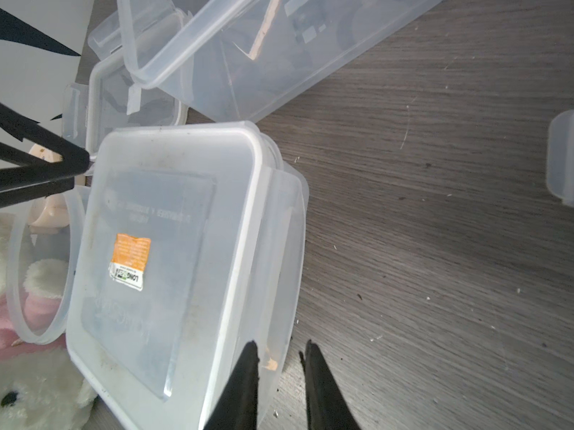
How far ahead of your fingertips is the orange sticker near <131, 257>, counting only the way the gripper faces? 7.2 cm more.
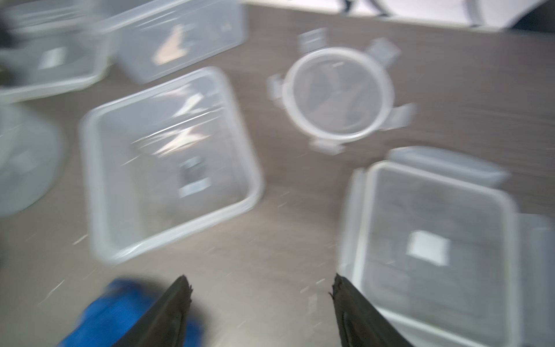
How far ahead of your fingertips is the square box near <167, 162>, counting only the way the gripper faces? 20.5 cm more.
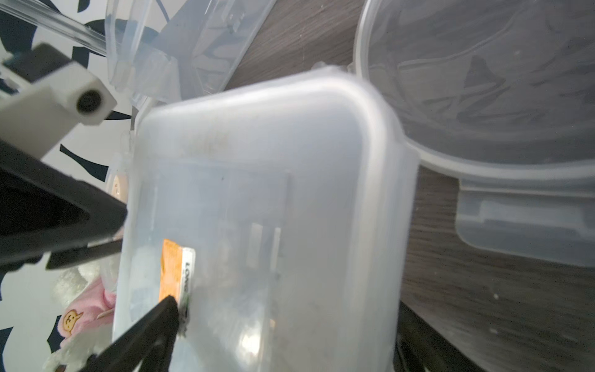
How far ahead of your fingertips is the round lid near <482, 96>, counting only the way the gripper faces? 4.5 cm more.
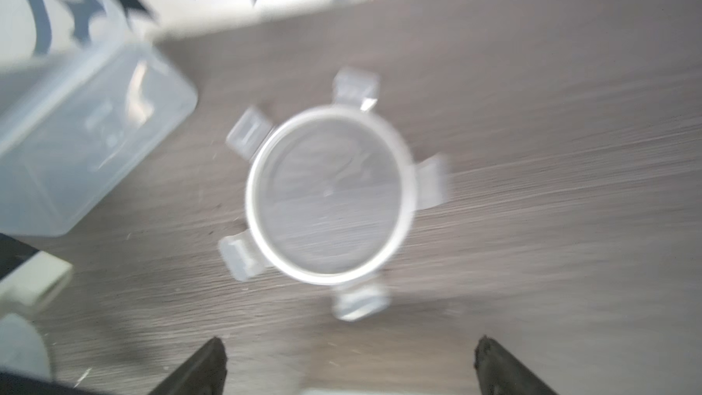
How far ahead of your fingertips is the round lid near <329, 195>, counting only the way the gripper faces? 15.5 cm more.
